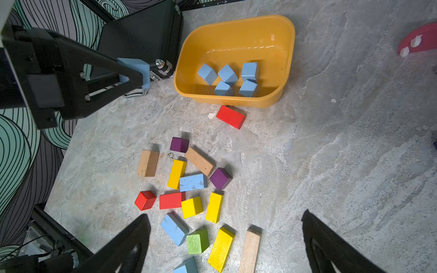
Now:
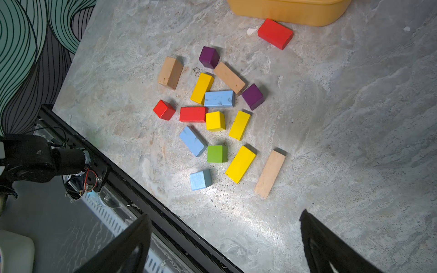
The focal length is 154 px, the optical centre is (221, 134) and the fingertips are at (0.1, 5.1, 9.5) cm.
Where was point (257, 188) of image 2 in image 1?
out of view
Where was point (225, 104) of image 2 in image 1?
[198, 188]
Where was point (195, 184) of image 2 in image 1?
out of view
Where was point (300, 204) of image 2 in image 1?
out of view
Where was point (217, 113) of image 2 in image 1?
[191, 200]
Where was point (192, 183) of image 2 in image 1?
out of view
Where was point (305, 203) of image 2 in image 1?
out of view
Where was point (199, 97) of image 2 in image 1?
[175, 183]
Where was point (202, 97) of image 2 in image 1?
[177, 183]
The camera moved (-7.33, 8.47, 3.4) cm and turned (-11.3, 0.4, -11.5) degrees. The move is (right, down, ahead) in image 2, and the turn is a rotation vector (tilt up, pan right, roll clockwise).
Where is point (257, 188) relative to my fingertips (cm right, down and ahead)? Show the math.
In image 1: out of view, so can't triangulate
Estimated depth ≈ 26.9 cm
Right of the camera ≈ 6.3 cm
Down from the camera ≈ 8.8 cm
From the fingertips = (right, down, depth) - fingertips = (6.3, 8.8, 26.9) - (0.1, 5.1, 9.5) = (6.2, 3.7, 17.4) cm
Between the fingers? no
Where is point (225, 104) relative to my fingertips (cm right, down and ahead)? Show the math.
In image 1: (198, 188)
Lens distortion: small, but non-square pixels can throw off triangulation
Estimated depth ≈ 30.8 cm
Right of the camera ≈ 0.8 cm
Down from the camera ≈ -5.6 cm
From the fingertips = (right, down, depth) - fingertips = (0.8, -5.6, 30.8) - (0.1, 5.1, 9.5) = (0.7, -10.7, 21.3) cm
Between the fingers? no
